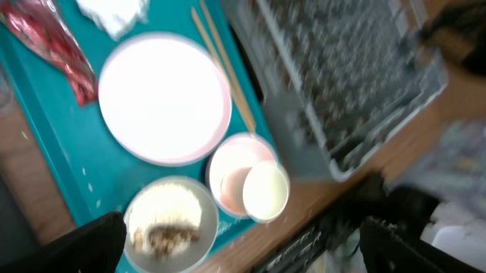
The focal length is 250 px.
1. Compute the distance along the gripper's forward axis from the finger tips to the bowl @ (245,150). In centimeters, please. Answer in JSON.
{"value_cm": 27.3}
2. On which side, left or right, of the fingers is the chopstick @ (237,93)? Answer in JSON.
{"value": "left"}
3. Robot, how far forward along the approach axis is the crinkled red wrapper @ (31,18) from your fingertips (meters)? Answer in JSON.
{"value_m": 0.239}
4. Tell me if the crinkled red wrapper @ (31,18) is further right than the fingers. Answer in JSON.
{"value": false}
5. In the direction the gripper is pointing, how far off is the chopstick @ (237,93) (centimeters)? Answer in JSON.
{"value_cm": 34.4}
